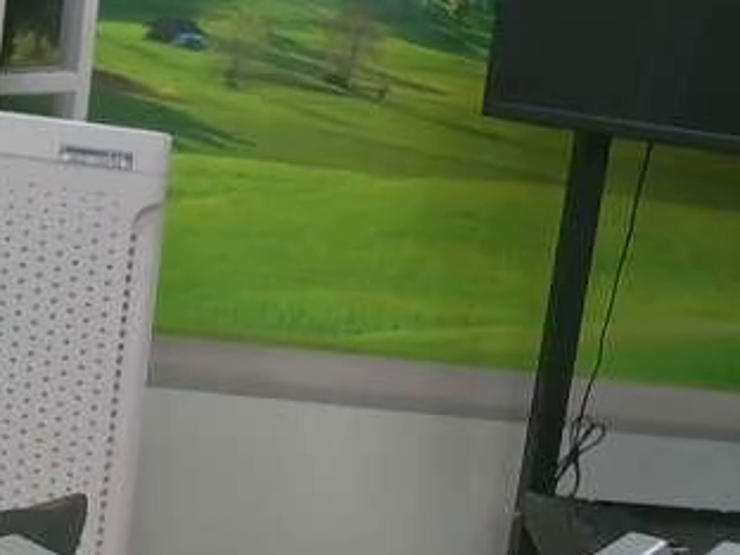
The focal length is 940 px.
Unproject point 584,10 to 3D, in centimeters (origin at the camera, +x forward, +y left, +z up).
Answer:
(125.9, -27.5, 34.6)

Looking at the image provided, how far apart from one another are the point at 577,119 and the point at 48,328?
0.743m

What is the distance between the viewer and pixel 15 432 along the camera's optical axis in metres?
0.916

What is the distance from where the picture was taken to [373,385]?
1.534 meters

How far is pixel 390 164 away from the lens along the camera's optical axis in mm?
1503

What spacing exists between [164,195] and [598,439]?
979 millimetres

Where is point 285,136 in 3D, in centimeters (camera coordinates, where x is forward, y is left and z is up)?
(146.7, 13.4, 22.1)

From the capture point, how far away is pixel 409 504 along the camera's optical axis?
156.7 centimetres

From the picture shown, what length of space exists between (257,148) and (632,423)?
2.555ft

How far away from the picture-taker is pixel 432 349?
1547 mm

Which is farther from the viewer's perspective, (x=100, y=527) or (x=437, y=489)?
(x=437, y=489)

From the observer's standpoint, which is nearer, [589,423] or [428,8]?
[428,8]

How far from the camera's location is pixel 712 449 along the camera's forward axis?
5.451 ft

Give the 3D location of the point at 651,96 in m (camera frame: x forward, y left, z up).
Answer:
(1.296, -0.369, 0.240)

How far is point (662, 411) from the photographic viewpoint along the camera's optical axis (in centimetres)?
163.6

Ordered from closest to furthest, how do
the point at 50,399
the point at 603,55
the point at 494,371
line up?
1. the point at 50,399
2. the point at 603,55
3. the point at 494,371

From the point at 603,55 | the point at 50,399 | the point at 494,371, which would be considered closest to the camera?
the point at 50,399

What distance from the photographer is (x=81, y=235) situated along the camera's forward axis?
912 millimetres

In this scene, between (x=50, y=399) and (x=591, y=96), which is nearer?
(x=50, y=399)

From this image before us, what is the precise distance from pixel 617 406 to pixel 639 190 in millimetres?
361

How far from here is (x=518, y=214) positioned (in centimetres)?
155.2

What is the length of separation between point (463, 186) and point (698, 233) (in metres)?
0.406

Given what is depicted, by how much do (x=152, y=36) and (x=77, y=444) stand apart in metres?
0.726
